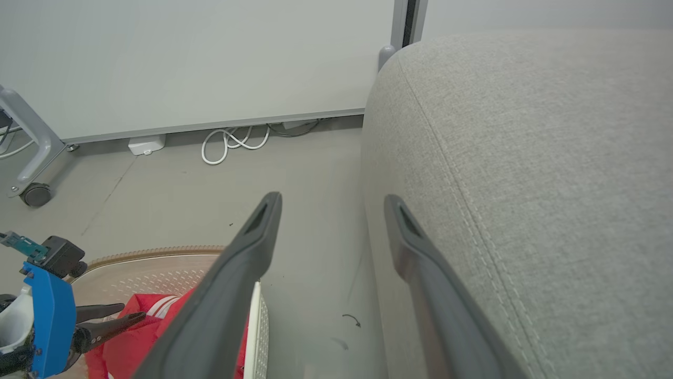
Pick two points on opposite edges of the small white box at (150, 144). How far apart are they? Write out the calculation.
Actual size ≈ 9.8 cm
Edge pixels: (129, 147), (164, 143)
Size in the image = √((164 - 129)² + (147 - 143)²) = 35 px
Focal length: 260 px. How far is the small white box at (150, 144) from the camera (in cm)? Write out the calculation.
Depth = focal length · actual size / size in the image = 260 · 9.8 / 35 = 72.8 cm
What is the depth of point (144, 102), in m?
0.650
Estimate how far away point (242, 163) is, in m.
0.709
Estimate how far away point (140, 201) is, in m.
0.630
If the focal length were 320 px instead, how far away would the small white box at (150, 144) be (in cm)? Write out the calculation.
Depth = focal length · actual size / size in the image = 320 · 9.8 / 35 = 89.6 cm
